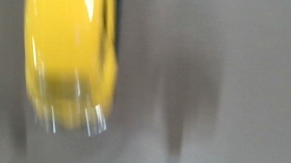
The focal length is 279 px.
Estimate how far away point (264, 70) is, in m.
0.156
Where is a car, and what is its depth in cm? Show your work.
Position in the image: (74, 18)
Edges: (25, 16), (116, 19)
Size in pixels = sqrt((116 - 25)**2 + (19 - 16)**2) = 91 px
True size ~ 4.0 cm
Depth = focal length * true size / size in pixels = 279 * 4.0 / 91 = 12.3 cm
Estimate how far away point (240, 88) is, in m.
0.158
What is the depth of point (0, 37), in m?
0.159
